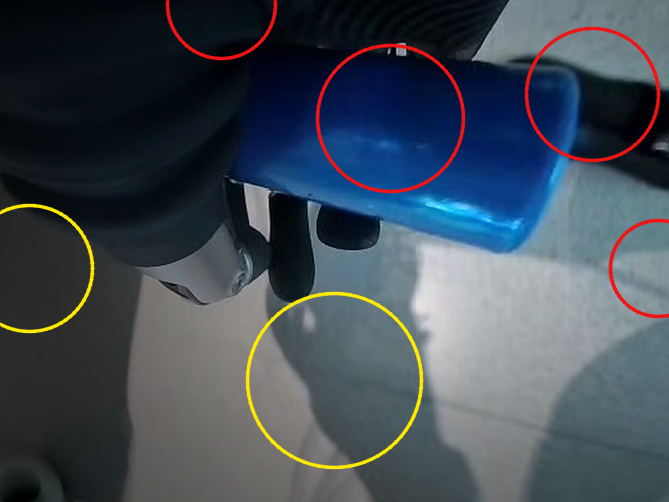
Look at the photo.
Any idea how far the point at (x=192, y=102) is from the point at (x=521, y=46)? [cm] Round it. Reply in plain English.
approx 44 centimetres
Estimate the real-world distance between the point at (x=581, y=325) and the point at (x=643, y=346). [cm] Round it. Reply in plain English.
Estimated: 6 centimetres.
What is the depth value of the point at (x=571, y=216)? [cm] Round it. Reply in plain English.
It's about 42 centimetres away.
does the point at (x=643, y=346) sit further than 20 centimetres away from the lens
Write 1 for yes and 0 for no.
1
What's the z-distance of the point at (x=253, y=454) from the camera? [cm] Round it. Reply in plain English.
It's about 46 centimetres away.
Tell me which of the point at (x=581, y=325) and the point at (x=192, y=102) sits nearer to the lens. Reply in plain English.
The point at (x=192, y=102) is closer.
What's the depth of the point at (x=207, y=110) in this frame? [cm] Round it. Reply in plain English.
6 centimetres, roughly.
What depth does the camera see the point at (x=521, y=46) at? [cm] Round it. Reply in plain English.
Approximately 41 centimetres.
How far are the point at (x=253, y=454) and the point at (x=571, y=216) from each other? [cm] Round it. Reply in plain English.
~44 centimetres
